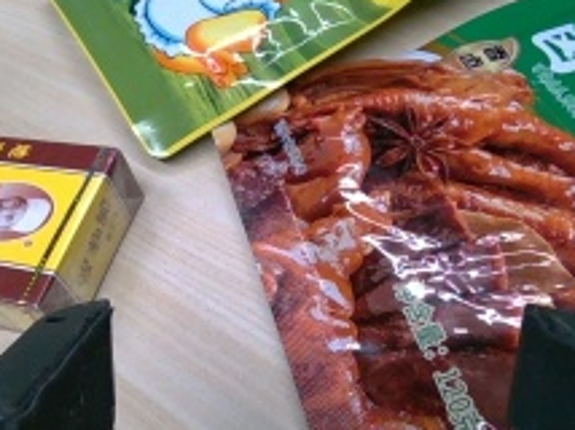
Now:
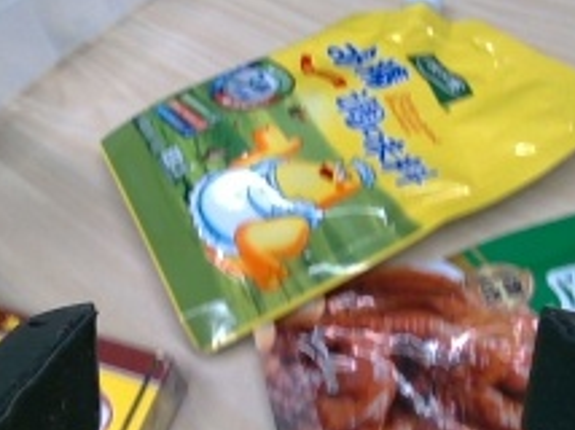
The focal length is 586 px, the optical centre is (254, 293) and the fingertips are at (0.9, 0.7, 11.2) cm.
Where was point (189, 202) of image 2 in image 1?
[135, 13]
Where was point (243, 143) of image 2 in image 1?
out of view
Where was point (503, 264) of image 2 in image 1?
[482, 40]
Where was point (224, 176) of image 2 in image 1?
out of view
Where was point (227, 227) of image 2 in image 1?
[177, 29]
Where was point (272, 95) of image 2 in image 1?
out of view
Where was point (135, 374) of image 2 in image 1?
[78, 171]
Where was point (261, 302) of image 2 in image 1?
[219, 100]
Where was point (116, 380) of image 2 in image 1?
[57, 175]
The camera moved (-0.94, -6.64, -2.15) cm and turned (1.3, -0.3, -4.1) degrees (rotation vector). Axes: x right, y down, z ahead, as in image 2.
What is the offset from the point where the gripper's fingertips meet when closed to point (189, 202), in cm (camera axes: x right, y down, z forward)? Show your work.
Same point in image 1: (135, 13)
Lens distortion: small
Corrected for the turn = (135, 13) rotated by (-1.3, 0.3, 4.1) degrees = (159, 22)
Shift in y = 22 - 202 = -180 px
Pixels from centre = 22 - 293 = -271 px
Depth = (focal length * move down - pixels from centre * move ahead) / shift = (586 * (-6.64) - (-271) * (-2.15)) / (-180) = (-3891.04 - 582.65) / (-180) = -4473.69 / (-180) = 24.9 cm
Right of the camera = (x - centre x) * depth / focal length = (189 - 254) * 24.9 / 586 = -2.8 cm
Down from the camera = (y - centre y) * depth / focal length = (202 - 293) * 24.9 / 586 = -3.9 cm
From the fingertips = (right, down, depth) - fingertips = (-2.8, -3.9, 24.9) - (0.9, 0.7, 11.2) = (-3.7, -4.6, 13.7) cm
Between the fingers? no
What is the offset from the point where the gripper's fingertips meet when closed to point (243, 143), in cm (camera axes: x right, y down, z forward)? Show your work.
Same point in image 1: out of view, so can't triangulate
Estimated depth ~ 25.6 cm
Right of the camera = (x - centre x) * depth / focal length = (243 - 254) * 25.6 / 586 = -0.5 cm
Down from the camera = (y - centre y) * depth / focal length = (143 - 293) * 25.6 / 586 = -6.6 cm
From the fingertips = (right, down, depth) - fingertips = (-0.5, -6.6, 25.6) - (0.9, 0.7, 11.2) = (-1.4, -7.3, 14.4) cm
Between the fingers? no
